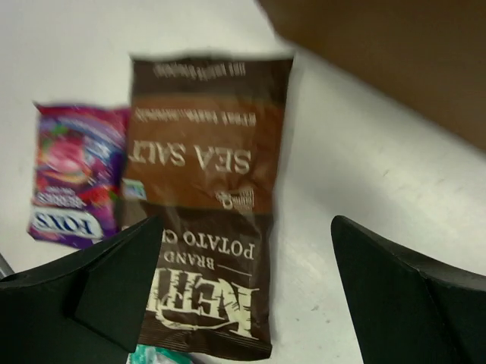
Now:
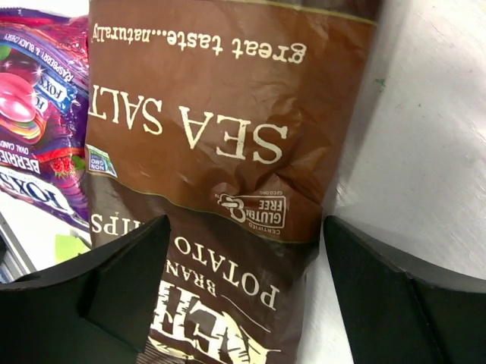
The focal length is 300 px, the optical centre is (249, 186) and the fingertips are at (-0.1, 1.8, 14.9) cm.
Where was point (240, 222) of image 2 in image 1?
[229, 209]
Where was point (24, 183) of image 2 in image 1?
[61, 219]
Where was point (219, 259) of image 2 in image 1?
[215, 239]
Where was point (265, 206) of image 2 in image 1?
[242, 195]
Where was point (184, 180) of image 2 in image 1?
[197, 188]
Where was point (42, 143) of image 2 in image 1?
[86, 185]
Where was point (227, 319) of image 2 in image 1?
[222, 283]
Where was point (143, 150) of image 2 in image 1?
[170, 175]
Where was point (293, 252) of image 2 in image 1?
[260, 219]
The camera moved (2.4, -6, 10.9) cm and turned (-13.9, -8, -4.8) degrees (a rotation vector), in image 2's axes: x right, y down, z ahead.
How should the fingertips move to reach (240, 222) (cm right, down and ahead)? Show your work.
Same point in image 1: (229, 209)
Lens distortion: small
With the camera's turn undone = (229, 209) rotated by (13.9, 8, 4.8) degrees = (272, 136)
Parallax in y = 136 - 222 = -86 px
Pixels from centre = 136 - 186 = -50 px
Depth = (focal length * move down - pixels from centre * move ahead) / parallax = (300 * (-6) - (-50) * 10.9) / (-86) = (-1800 - (-545)) / (-86) = -1255 / (-86) = 14.6 cm
Right of the camera = (x - centre x) * depth / focal length = (240 - 249) * 14.6 / 300 = -0.4 cm
Down from the camera = (y - centre y) * depth / focal length = (222 - 186) * 14.6 / 300 = 1.8 cm
From the fingertips = (right, down, depth) - fingertips = (-0.4, 1.8, 14.6) - (-0.1, 1.8, 14.9) = (-0.3, 0.0, -0.3) cm
Would closing now pinch that exact spot? yes
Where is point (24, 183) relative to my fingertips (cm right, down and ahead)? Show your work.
Same point in image 1: (61, 219)
Lens distortion: small
With the camera's turn undone = (61, 219) rotated by (13.9, 8, 4.8) degrees = (115, 133)
Parallax in x = 115 - 24 = 91 px
Pixels from centre = 115 - 249 = -134 px
Depth = (focal length * move right - pixels from centre * move ahead) / parallax = (300 * 2.4 - (-134) * 10.9) / 91 = (720 - (-1460.6)) / 91 = 2180.6 / 91 = 24.0 cm
Right of the camera ≈ -18.3 cm
Down from the camera ≈ -0.2 cm
From the fingertips = (right, down, depth) - fingertips = (-18.3, -0.2, 24.0) - (-0.1, 1.8, 14.9) = (-18.2, -2.0, 9.1) cm
Would closing now pinch that exact spot? no
